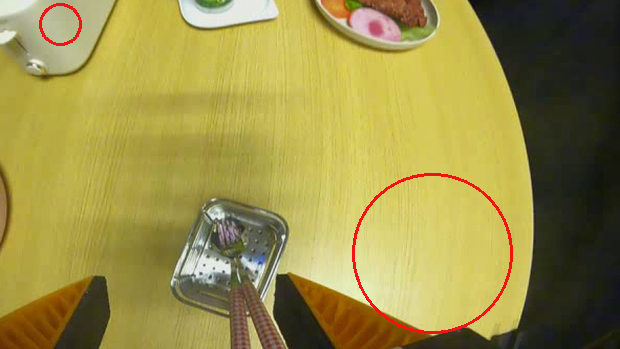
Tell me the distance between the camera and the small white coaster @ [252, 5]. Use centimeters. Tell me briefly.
About 46.6 cm from the camera.
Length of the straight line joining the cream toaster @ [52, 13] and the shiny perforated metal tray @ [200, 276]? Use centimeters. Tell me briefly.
41.0 cm or so.
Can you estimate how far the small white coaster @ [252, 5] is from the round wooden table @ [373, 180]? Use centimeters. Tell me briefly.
They're about 34.5 cm apart.
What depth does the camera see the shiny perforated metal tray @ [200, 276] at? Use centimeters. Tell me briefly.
That's 32.1 cm.
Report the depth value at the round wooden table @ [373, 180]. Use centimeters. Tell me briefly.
I'd say 39.5 cm.
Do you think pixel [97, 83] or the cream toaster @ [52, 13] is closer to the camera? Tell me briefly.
Looks like the cream toaster @ [52, 13].
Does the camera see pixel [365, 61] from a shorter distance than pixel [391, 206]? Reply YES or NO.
NO
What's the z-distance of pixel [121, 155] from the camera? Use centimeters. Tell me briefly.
I'd say 37.3 cm.
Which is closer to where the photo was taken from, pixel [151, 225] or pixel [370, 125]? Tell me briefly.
That's pixel [151, 225].
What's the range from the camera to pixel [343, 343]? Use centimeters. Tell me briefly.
Somewhere near 10.0 cm.
